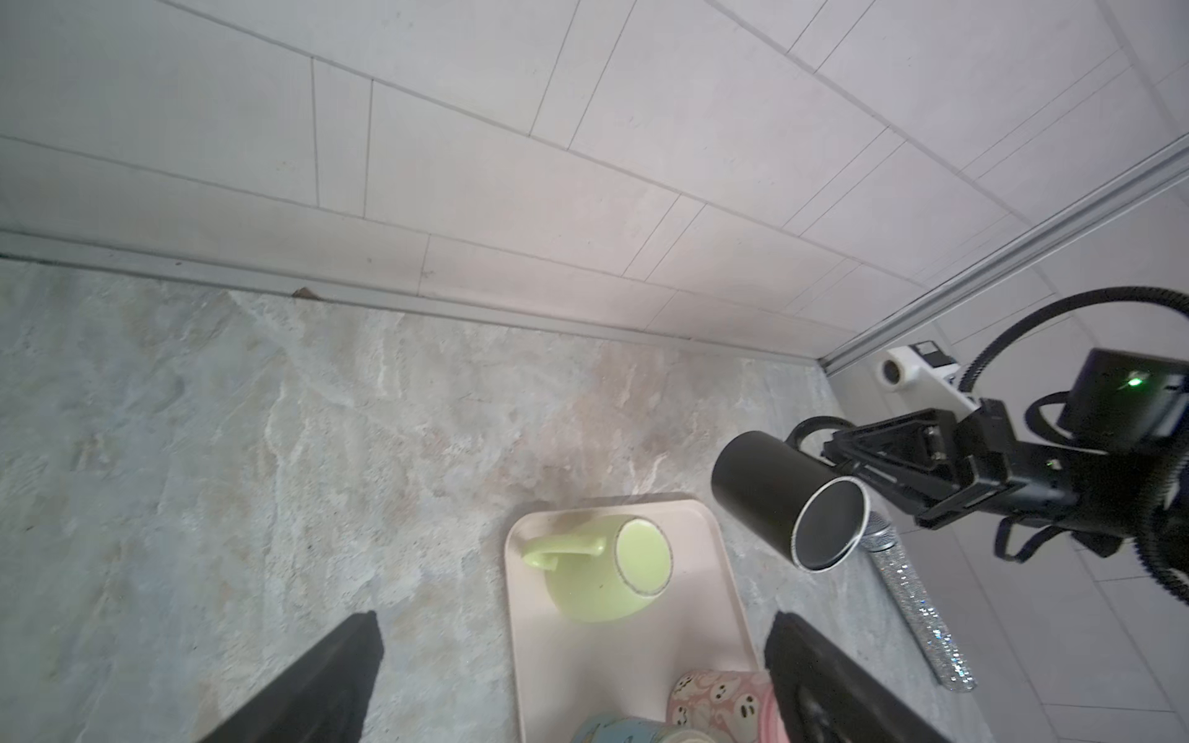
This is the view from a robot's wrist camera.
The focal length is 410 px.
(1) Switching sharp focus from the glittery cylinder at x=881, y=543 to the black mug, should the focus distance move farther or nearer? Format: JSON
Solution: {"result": "nearer"}
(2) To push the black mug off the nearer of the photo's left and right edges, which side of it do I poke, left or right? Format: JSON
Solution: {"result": "left"}
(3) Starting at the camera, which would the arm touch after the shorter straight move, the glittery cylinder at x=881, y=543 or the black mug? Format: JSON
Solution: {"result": "the black mug"}
